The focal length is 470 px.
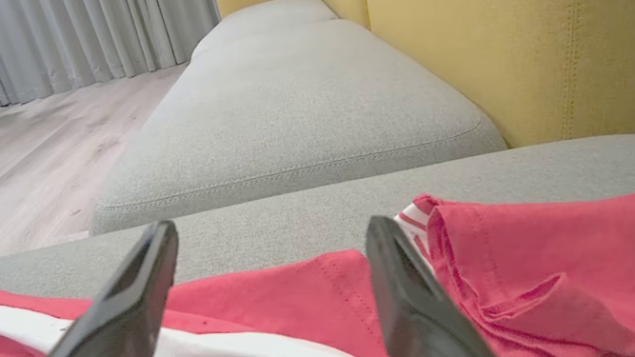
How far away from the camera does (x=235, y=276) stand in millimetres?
222

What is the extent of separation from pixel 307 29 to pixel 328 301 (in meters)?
1.231

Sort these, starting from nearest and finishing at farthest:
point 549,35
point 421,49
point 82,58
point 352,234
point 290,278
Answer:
1. point 290,278
2. point 352,234
3. point 549,35
4. point 421,49
5. point 82,58

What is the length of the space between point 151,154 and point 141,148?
0.160 feet

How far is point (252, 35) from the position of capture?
4.807 ft

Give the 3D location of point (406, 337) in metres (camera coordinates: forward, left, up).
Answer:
(0.081, -0.015, -0.027)

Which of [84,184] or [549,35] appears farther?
[84,184]

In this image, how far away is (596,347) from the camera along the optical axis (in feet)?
0.570

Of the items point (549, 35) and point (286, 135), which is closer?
point (549, 35)

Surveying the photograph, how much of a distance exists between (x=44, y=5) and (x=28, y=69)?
0.526m

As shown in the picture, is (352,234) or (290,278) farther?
(352,234)

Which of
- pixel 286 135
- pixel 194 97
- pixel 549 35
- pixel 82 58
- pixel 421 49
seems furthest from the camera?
pixel 82 58

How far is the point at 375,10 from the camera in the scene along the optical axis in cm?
138.8

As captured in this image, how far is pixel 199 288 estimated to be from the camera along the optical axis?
228 millimetres

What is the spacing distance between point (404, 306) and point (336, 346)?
0.121 m

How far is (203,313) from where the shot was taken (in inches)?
8.72

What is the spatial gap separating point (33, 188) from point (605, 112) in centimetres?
180.2

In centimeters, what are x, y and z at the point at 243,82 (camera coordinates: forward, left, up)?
(86.9, 13.9, 17.8)

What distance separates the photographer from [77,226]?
1309mm

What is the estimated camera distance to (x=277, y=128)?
63.2cm

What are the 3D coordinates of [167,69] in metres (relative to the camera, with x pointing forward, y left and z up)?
(3.455, 1.132, 0.824)

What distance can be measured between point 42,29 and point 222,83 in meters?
3.231

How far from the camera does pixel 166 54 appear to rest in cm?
353.9
